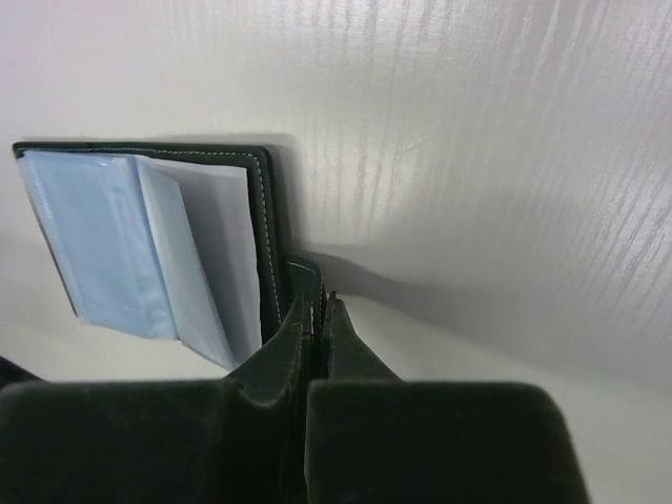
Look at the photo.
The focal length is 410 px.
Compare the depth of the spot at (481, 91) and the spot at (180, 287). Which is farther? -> spot at (180, 287)
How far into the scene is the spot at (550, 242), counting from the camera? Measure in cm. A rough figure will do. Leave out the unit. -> 12
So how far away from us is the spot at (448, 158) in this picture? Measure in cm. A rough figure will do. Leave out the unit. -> 13
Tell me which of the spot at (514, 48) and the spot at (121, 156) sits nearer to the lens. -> spot at (514, 48)
